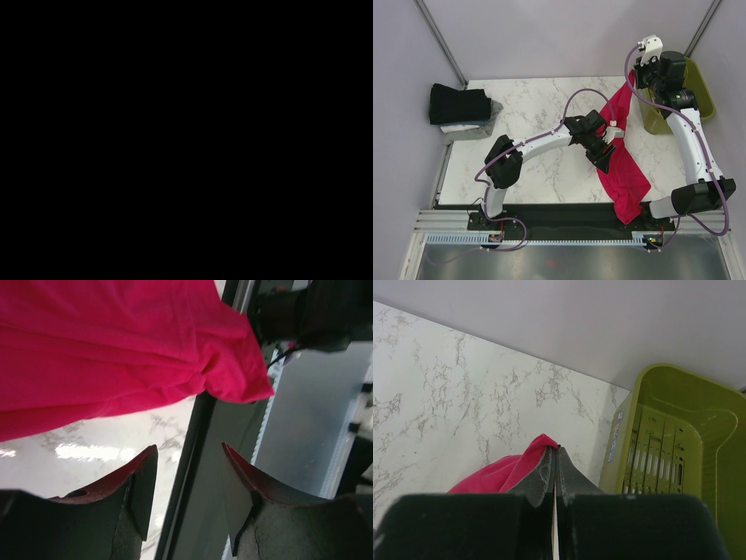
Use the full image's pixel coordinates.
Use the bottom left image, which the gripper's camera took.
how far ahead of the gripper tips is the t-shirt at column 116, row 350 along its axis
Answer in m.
Approximately 0.095m.
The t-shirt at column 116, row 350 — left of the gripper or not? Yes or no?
yes
